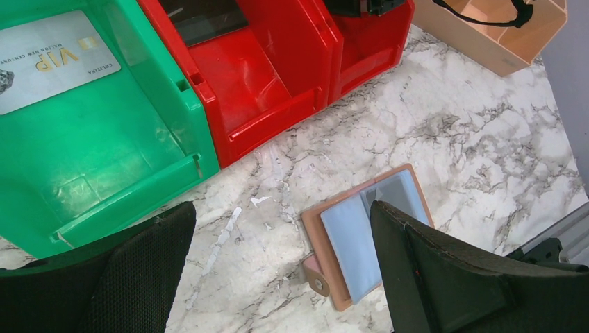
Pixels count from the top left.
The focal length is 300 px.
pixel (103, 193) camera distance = 22.1 cm
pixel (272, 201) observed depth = 28.3 cm
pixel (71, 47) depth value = 22.8 cm
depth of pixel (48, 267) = 6.9 cm
